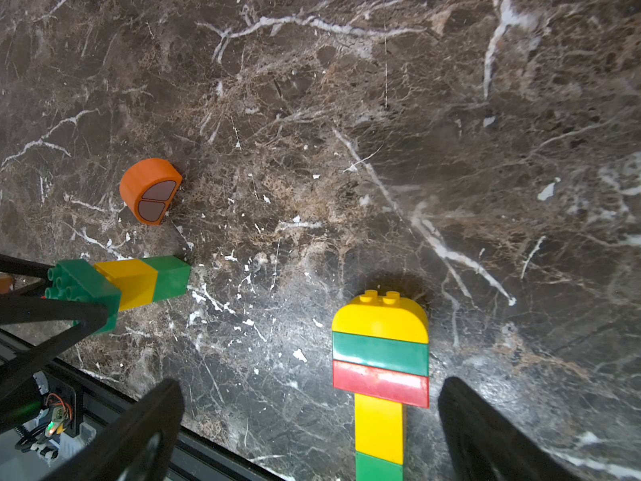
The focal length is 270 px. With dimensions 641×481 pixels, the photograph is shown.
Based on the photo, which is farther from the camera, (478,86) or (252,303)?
(252,303)

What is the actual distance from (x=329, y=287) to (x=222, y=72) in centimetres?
22.2

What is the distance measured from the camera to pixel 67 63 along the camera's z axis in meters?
0.368

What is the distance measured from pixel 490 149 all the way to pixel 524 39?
0.211 feet

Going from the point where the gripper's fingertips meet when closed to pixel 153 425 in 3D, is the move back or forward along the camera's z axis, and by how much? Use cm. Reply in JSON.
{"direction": "back", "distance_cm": 1.8}

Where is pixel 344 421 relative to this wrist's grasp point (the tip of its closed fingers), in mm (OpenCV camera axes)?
(23, 91, 131)

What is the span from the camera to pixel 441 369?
19.7 centimetres

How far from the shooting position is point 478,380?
0.189 metres

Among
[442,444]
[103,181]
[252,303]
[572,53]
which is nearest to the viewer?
[572,53]

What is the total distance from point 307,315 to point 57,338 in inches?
6.89

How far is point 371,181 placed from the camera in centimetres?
21.2

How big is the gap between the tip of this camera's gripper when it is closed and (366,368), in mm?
100

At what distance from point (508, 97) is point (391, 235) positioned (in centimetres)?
11.0

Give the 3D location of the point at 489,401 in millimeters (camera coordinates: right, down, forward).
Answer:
(113, 101, 187)

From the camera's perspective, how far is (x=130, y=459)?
69 millimetres

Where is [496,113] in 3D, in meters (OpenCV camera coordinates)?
(0.114, -0.077, 0.180)

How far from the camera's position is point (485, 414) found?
77 millimetres

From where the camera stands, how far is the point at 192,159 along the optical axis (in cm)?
28.3

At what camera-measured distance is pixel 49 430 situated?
37.7 centimetres

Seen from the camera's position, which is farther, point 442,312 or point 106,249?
point 106,249

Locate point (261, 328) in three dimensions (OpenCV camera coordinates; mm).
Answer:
(-57, 78, 256)

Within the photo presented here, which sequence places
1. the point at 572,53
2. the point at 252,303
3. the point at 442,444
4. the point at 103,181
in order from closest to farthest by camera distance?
the point at 572,53 < the point at 442,444 < the point at 252,303 < the point at 103,181

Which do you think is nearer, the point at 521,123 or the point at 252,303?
the point at 521,123

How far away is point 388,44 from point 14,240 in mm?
645

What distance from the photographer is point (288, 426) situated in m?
0.248

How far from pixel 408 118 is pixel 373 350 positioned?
155 mm

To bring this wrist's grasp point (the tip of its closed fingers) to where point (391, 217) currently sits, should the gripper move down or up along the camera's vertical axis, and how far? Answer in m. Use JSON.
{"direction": "up", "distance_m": 0.067}
